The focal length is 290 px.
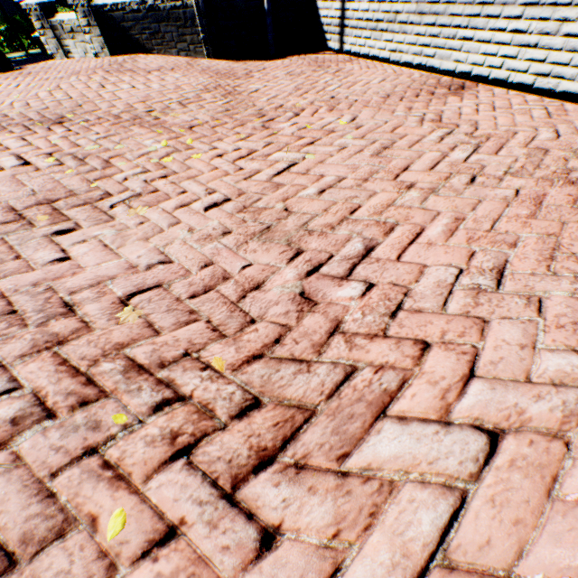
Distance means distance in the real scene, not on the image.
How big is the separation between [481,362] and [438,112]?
10.5 ft

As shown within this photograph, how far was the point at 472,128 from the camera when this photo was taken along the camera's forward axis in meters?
2.91

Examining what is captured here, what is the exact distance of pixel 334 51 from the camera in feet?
20.7

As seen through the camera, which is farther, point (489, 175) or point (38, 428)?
point (489, 175)

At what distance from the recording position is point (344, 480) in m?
0.97

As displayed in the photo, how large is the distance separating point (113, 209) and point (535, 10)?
4.81 metres

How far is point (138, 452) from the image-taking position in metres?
1.05

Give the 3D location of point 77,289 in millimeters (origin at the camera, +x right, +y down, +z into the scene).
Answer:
(-1174, 3, 1602)

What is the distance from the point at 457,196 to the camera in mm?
2100

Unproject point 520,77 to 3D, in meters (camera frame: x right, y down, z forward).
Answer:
(2.82, -2.58, 3.52)

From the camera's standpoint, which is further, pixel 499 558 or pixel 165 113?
pixel 165 113

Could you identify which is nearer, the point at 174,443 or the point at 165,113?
the point at 174,443

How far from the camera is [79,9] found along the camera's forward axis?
5.41 meters

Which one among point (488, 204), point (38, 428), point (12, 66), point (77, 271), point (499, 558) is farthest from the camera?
point (12, 66)

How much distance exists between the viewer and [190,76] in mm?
4699

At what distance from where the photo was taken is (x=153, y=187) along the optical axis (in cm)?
233

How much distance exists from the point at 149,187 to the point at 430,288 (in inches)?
86.5

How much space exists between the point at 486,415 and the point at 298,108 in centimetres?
372

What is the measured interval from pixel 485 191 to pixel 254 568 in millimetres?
2534

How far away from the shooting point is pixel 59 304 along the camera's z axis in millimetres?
1531

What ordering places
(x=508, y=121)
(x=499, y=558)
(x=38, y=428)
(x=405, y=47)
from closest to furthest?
(x=499, y=558), (x=38, y=428), (x=508, y=121), (x=405, y=47)

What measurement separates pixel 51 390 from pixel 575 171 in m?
3.67

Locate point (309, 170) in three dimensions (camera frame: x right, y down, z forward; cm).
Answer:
(17, -102, 247)
